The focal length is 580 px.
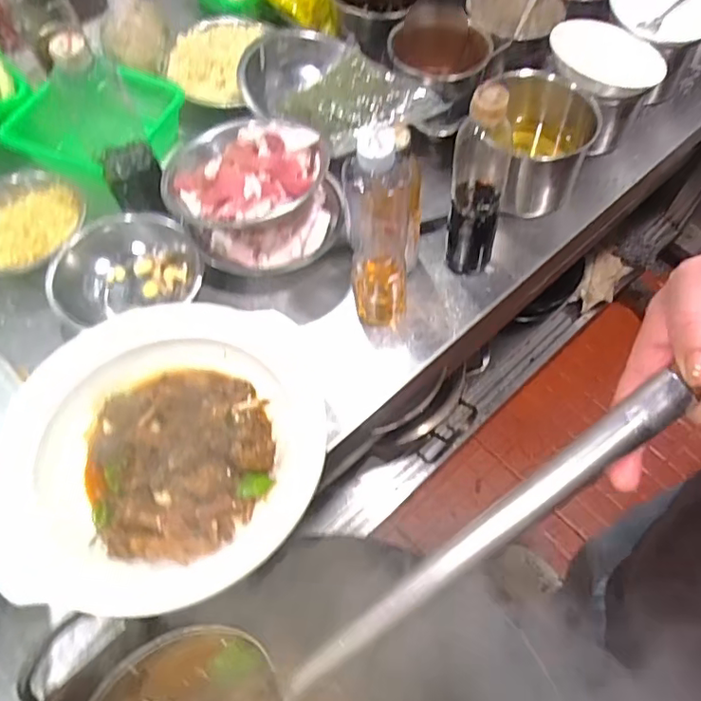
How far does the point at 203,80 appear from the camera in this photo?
900mm

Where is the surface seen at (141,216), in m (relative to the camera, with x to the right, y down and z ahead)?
(-0.242, -0.156, 0.722)

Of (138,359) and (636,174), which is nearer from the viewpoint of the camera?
(138,359)

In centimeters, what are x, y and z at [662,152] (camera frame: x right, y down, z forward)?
(46.3, -29.3, 82.3)

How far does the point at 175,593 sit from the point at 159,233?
0.409 m

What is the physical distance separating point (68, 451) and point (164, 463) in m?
0.106

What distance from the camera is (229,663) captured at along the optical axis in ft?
1.260

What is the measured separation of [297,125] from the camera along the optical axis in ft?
2.357

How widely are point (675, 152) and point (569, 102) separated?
0.248 meters

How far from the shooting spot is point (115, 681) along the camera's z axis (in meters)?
0.375

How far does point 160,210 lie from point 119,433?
0.892 feet

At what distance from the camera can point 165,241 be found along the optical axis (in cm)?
72.3

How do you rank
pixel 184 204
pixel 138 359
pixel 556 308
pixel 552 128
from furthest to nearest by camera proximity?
pixel 556 308 → pixel 552 128 → pixel 184 204 → pixel 138 359

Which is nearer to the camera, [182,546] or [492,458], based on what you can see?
[182,546]

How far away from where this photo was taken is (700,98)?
86.5 cm

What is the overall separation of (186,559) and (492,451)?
105.9cm

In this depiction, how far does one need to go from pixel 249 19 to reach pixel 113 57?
0.206 metres

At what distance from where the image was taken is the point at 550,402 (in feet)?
5.047

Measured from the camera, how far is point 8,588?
1.631ft

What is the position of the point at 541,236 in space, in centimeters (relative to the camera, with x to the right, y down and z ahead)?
(24.6, -14.5, 72.6)

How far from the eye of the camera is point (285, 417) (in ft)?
2.043

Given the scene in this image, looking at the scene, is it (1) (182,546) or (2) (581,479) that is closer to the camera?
(2) (581,479)

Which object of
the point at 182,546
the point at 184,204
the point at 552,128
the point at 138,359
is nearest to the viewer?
the point at 182,546
